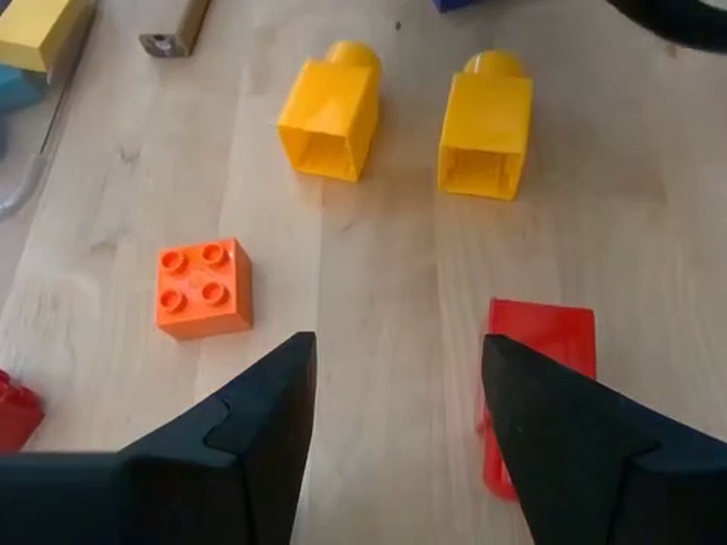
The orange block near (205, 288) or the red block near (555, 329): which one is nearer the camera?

the red block

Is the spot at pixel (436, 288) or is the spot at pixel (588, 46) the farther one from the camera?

Looks like the spot at pixel (588, 46).

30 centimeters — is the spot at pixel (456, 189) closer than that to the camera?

yes

